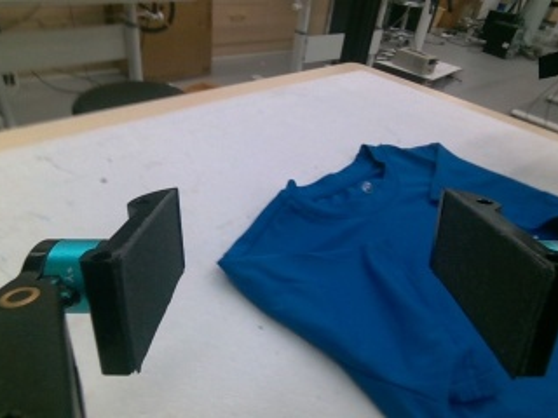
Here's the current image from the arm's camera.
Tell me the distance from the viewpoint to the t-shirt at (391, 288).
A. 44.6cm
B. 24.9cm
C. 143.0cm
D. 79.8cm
B
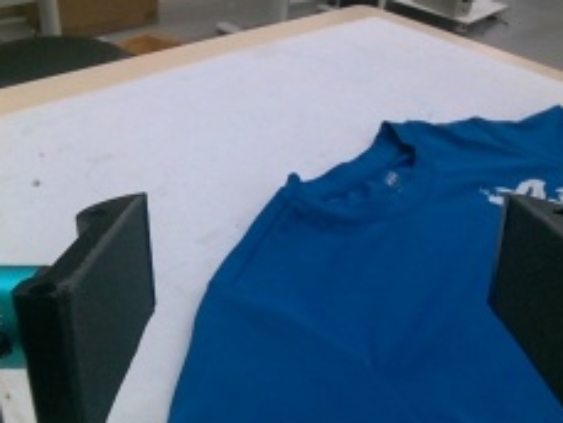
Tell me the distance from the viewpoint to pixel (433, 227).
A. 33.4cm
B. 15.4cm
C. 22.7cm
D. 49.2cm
A
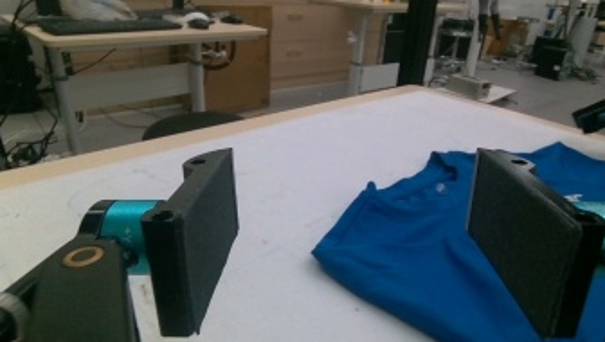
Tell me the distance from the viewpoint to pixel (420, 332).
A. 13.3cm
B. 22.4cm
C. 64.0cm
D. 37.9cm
B
